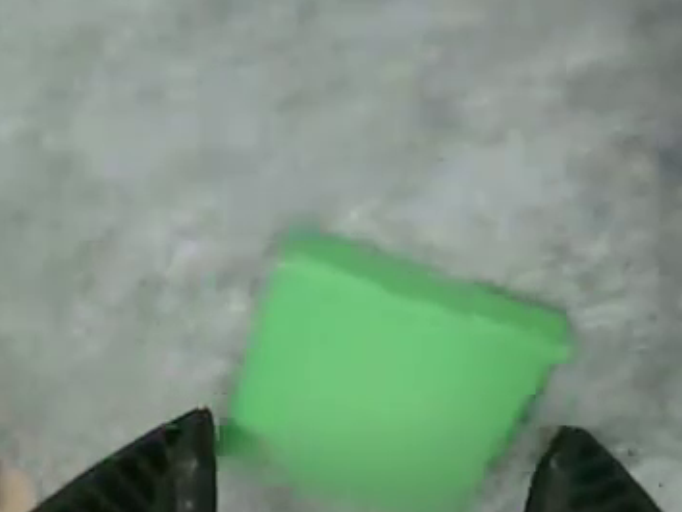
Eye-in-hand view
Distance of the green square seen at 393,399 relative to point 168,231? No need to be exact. 4 centimeters
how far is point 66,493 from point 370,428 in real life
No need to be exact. 4 centimeters
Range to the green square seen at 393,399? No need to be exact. 12 centimeters
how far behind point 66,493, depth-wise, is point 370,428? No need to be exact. 2 centimeters
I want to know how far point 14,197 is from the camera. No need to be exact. 12 centimeters
